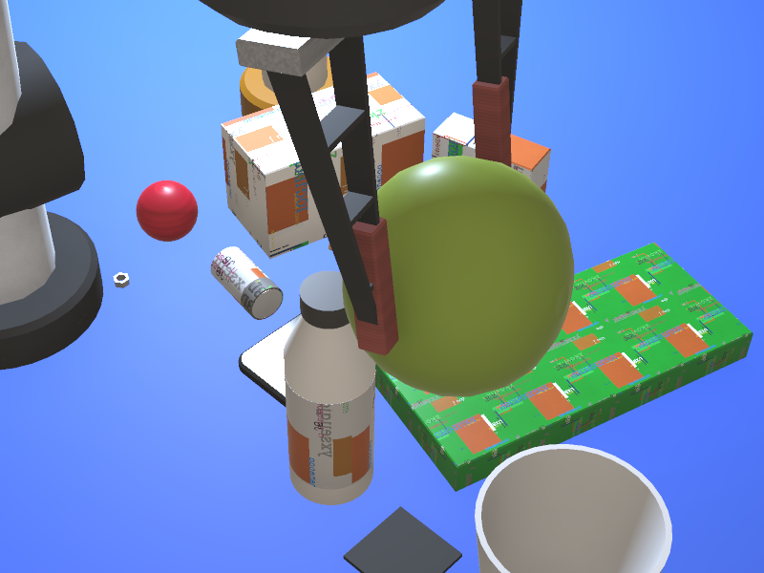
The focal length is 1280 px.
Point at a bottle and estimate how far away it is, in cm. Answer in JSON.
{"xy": [328, 397], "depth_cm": 67.4}
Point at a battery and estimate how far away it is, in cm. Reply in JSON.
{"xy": [246, 283], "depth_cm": 83.7}
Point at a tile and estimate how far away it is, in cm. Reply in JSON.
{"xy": [402, 548], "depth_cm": 71.4}
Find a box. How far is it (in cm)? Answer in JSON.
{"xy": [588, 371], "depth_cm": 78.6}
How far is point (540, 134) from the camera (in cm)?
100.1
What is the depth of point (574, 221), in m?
0.926
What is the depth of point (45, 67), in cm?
74.5
